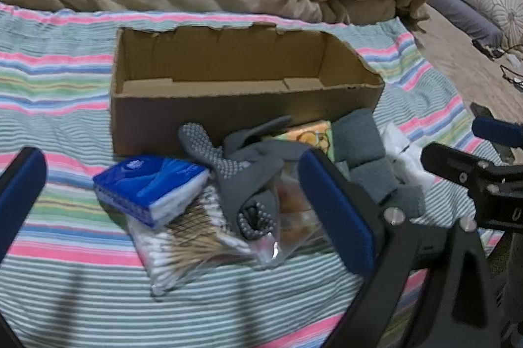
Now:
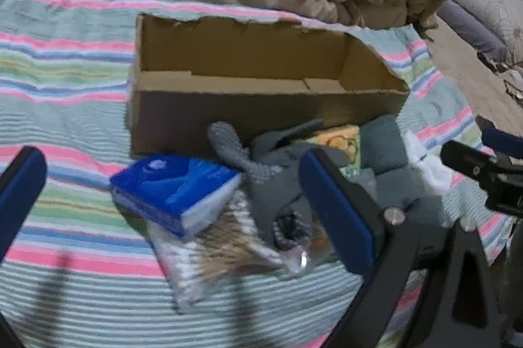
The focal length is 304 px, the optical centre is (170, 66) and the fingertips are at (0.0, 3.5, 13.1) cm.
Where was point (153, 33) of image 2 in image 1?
[133, 45]
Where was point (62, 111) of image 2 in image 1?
[53, 121]
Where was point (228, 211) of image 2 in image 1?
[198, 205]
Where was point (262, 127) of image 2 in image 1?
[233, 127]
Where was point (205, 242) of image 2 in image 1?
[175, 232]
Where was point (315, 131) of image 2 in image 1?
[285, 128]
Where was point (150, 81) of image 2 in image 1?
[131, 89]
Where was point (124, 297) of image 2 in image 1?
[107, 286]
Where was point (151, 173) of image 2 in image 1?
[128, 172]
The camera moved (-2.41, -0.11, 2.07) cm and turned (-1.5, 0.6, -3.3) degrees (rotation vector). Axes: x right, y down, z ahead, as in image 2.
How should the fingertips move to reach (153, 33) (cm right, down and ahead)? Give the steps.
Match in image 1: (133, 45)
Lens distortion: small
Corrected for the turn = (133, 45) rotated by (1.5, -0.6, 3.3) degrees = (131, 35)
Parallax in x = 131 - 153 = -22 px
Pixels from centre = 131 - 170 = -39 px
Depth = (focal length · move right - pixels from centre · move ahead) / parallax = (304 · (-2.41) - (-39) · 2.07) / (-22) = (-732.64 - (-80.73)) / (-22) = -651.91 / (-22) = 29.6 cm
Right of the camera = (x - centre x) · depth / focal length = (153 - 170) · 29.6 / 304 = -1.7 cm
Down from the camera = (y - centre y) · depth / focal length = (33 - 66) · 29.6 / 304 = -3.2 cm
Offset = (right, down, depth) - fingertips = (-1.7, -3.2, 29.6) - (0.0, 3.5, 13.1) = (-1.7, -6.7, 16.5) cm
Would the fingertips close on that exact spot? no
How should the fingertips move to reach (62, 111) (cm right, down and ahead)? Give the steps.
Match in image 1: (53, 121)
Lens distortion: too large to triangulate
Depth ≈ 27.2 cm
Right of the camera ≈ -10.2 cm
Down from the camera ≈ 4.3 cm
Offset = (right, down, depth) - fingertips = (-10.2, 4.3, 27.2) - (0.0, 3.5, 13.1) = (-10.2, 0.8, 14.1) cm
Would the fingertips close on that exact spot? no
